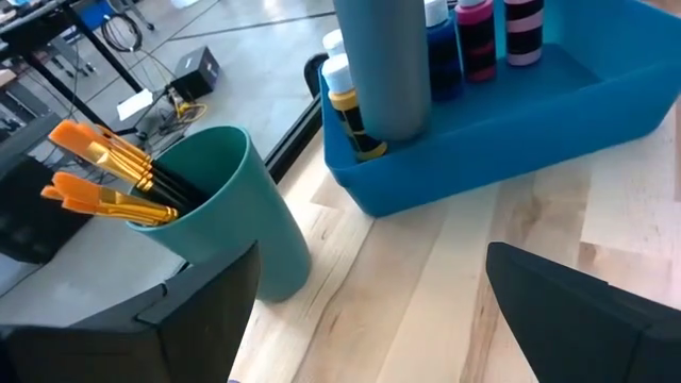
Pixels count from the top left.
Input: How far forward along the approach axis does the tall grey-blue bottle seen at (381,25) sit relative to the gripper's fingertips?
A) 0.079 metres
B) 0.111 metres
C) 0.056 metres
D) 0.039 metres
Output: B
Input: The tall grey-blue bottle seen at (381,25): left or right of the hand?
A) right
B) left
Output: A
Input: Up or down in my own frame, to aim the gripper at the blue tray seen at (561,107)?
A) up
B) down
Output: A
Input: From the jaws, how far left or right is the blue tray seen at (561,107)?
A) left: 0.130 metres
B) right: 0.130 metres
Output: B
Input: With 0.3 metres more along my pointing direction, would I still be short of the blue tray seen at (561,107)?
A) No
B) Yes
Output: A
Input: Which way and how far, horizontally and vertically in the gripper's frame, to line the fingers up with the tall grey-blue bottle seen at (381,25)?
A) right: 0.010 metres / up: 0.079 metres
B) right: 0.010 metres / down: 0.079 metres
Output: A
